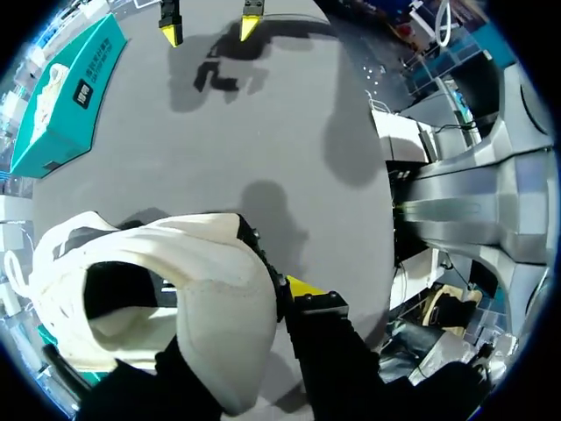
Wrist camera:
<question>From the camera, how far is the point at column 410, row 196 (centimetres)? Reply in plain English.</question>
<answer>55.5 cm from the camera.</answer>
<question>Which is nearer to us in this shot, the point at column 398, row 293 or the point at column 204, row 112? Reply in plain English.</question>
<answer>The point at column 204, row 112, it seems.</answer>
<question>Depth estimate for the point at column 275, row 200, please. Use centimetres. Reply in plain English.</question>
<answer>It's roughly 28.9 cm from the lens.</answer>
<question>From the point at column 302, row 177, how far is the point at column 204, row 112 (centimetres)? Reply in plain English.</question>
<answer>About 20.2 cm.</answer>
